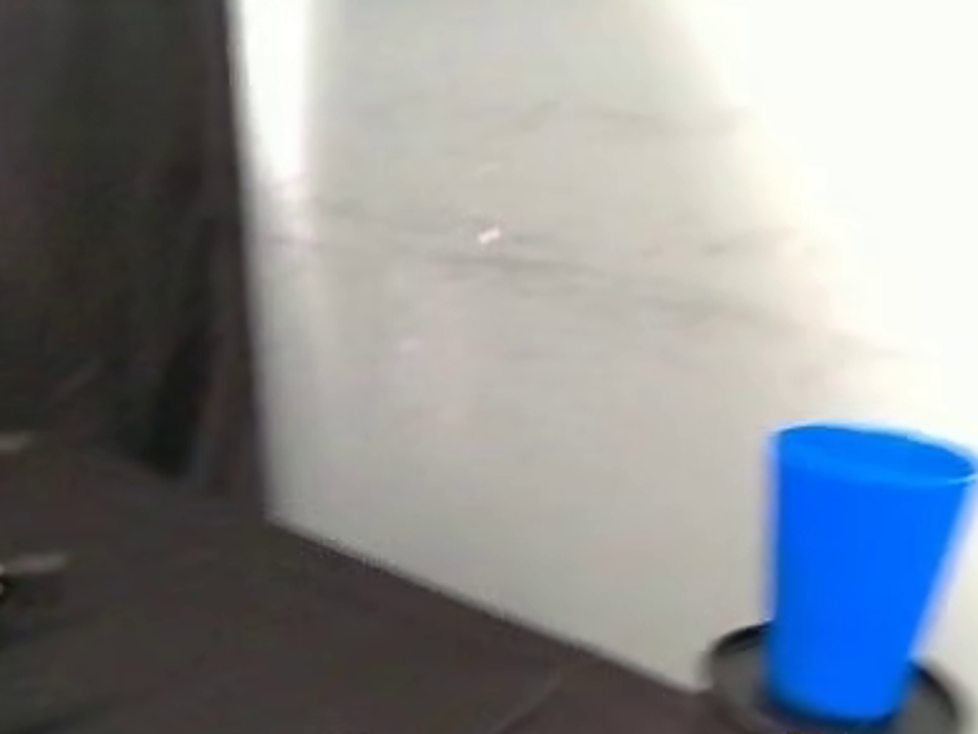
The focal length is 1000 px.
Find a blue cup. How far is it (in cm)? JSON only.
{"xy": [870, 500], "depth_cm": 27.9}
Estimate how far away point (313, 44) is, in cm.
96.7
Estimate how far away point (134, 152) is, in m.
0.862
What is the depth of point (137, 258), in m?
0.884
